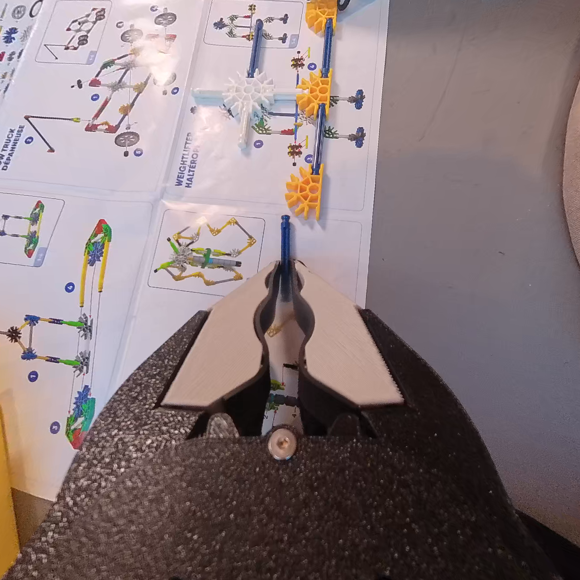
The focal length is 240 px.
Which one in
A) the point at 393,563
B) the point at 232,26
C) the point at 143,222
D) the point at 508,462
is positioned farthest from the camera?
the point at 232,26

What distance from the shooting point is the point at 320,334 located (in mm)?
85

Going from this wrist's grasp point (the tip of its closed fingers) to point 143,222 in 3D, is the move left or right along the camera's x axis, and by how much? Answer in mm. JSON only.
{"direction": "left", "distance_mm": 100}

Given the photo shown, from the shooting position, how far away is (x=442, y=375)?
13.6 centimetres

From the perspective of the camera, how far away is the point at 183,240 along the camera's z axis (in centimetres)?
16.3

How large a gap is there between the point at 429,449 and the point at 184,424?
0.057m

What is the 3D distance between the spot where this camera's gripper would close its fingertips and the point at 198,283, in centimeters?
6.0

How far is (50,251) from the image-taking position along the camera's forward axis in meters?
0.168

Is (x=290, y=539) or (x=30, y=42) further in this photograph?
(x=30, y=42)

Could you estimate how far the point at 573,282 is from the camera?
0.458 ft

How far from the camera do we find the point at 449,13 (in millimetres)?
180

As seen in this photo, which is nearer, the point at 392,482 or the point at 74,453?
the point at 392,482

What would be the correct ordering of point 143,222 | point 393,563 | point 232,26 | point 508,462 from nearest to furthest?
point 393,563, point 508,462, point 143,222, point 232,26

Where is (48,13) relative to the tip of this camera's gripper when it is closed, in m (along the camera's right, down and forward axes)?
(-0.207, -0.223, 0.056)

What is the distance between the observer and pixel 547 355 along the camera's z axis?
0.134 meters

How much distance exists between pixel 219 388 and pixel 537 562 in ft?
0.227

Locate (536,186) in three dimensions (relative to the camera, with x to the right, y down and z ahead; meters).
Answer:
(0.154, -0.065, 0.152)

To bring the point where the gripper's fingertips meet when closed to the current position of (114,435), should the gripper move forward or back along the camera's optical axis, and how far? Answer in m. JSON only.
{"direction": "back", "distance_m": 0.096}

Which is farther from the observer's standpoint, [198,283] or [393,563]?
[198,283]

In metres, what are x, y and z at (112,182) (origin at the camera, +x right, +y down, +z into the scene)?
(-0.128, -0.077, 0.175)

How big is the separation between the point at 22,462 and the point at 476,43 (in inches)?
15.82

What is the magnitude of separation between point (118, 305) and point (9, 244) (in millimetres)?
96

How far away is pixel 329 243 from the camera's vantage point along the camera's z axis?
15.6 centimetres

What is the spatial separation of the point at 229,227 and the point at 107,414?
0.412 feet

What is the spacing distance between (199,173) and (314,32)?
0.468ft

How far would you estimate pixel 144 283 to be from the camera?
0.522ft

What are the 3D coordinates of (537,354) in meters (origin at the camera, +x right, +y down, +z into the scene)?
(0.137, 0.035, 0.134)
